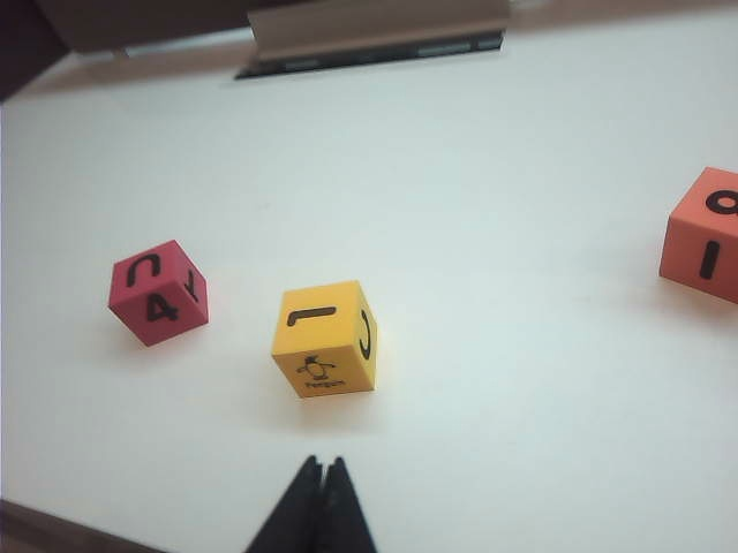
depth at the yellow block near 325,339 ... 30.2 centimetres
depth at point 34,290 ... 50.6 centimetres
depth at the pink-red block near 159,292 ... 37.8 centimetres
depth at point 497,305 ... 34.9 centimetres
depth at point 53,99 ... 88.7 centimetres
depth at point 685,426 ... 26.7 centimetres
